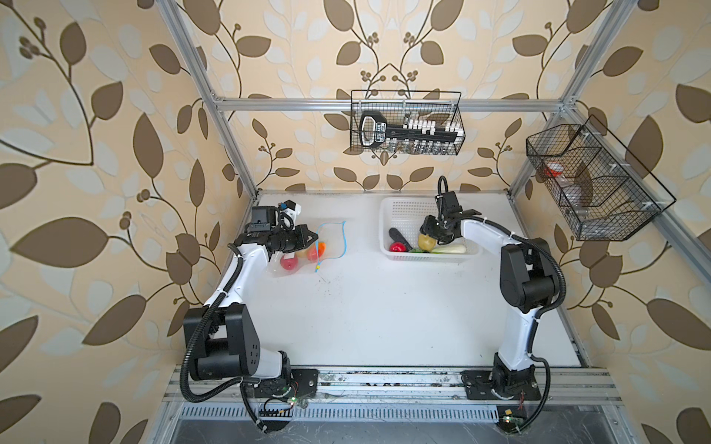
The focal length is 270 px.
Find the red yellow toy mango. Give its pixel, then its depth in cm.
(317, 249), 84.7 cm
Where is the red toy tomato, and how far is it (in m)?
(397, 247), 0.970 m
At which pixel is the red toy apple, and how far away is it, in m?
(289, 263), 0.949 m
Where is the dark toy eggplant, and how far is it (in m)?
(396, 236), 1.026 m
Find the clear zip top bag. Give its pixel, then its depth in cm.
(331, 243), 107.0 cm
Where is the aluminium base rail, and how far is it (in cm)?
(338, 393), 73.9 cm
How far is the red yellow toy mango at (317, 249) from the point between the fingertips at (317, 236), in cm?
4.1
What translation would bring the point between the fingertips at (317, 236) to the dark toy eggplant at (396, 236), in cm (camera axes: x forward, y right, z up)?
17.1, 26.9, -1.0
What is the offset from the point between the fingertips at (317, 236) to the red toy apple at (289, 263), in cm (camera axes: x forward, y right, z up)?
9.3, -11.2, -10.1
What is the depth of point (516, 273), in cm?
53.7
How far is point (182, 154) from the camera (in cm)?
80.9
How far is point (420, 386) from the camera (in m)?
0.759
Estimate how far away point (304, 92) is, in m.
0.922
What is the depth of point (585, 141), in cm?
81.5
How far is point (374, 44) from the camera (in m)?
0.808
